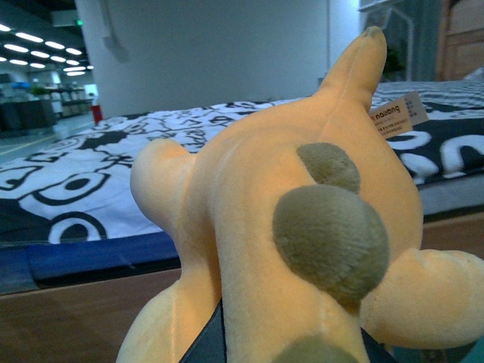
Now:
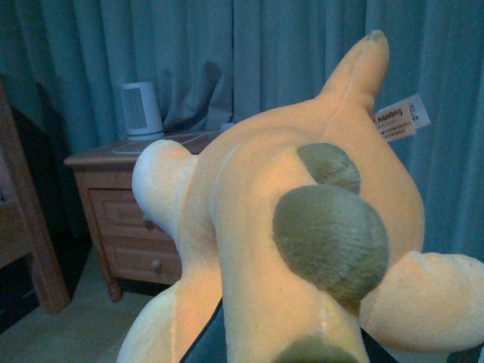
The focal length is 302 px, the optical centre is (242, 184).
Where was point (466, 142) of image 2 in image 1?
hidden
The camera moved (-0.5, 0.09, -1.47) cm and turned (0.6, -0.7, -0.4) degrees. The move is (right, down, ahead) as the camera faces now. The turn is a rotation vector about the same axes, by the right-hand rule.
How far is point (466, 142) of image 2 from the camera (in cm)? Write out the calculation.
Match in image 1: hidden, so can't triangulate
Estimated depth ≈ 82.9 cm
